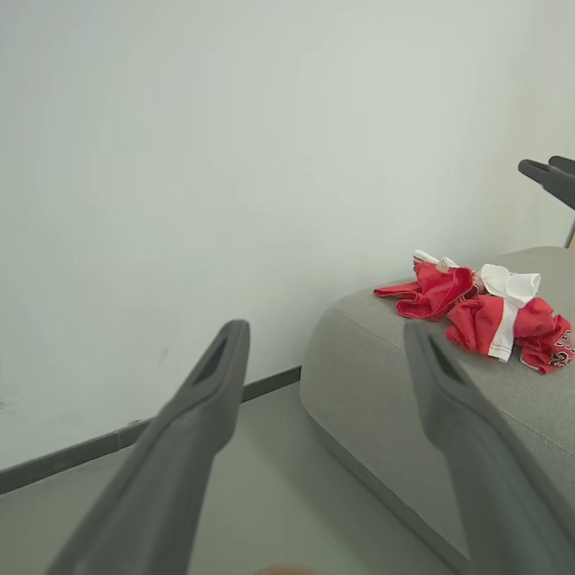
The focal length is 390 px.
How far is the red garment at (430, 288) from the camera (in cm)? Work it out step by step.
Real span ~ 12.8 cm
Edge pixels: (398, 311), (462, 267)
Span in the image = sqrt((462 - 398)**2 + (311 - 267)**2) = 78 px
Distance = focal length * real span / span in the image = 390 * 12.8 / 78 = 64.0 cm
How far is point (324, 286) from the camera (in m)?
0.987
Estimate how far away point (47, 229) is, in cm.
57.1
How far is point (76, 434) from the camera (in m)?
0.727
